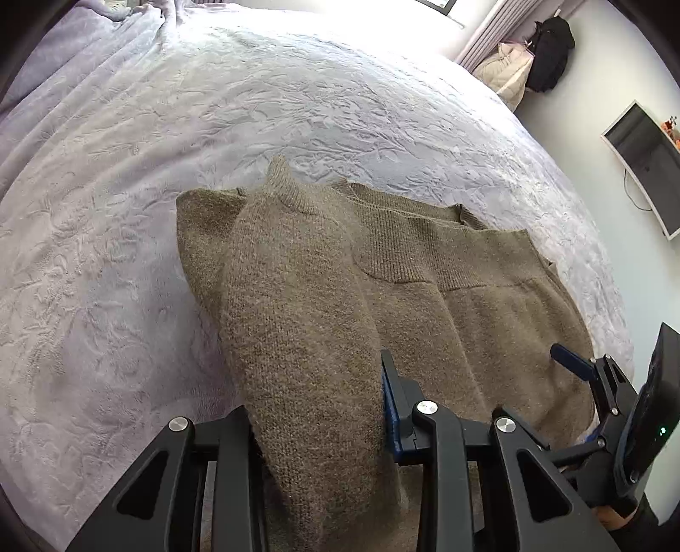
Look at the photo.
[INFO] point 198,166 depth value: 7.6 in.
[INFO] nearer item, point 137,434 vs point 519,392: Point 137,434.
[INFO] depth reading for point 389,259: 7.8 in.
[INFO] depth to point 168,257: 5.9 in.
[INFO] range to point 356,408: 3.3 in.
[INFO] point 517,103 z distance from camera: 45.0 in.
